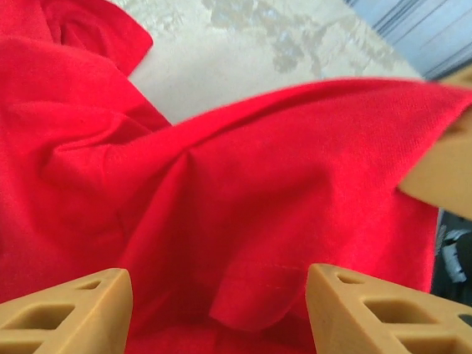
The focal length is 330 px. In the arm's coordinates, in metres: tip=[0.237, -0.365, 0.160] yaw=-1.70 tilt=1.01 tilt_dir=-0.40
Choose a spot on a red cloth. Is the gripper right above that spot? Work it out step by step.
Red cloth: pixel (75, 182)
Going straight down, the gripper lands at: (131, 310)
Offset right in the image ≈ -0.046 m
Offset up in the image ≈ 0.050 m
Image right, in the arm's axes = (cos(yaw), sin(yaw)) = (cos(-1.70), sin(-1.70)) = (-0.129, -0.992)
Image up, in the arm's axes = (-sin(yaw), cos(yaw)) = (0.992, -0.129)
Move = offset right · image right + offset up · image up = -0.046 · (-0.129, -0.992) + 0.050 · (0.992, -0.129) = (0.056, 0.039) m
Goal = tip + move = (0.237, -0.365) + (0.056, 0.039) = (0.293, -0.326) m
Length of the move = √(0.056² + 0.039²) = 0.068 m
Lined up (within 0.02 m)? 0.068 ≥ 0.02, so no
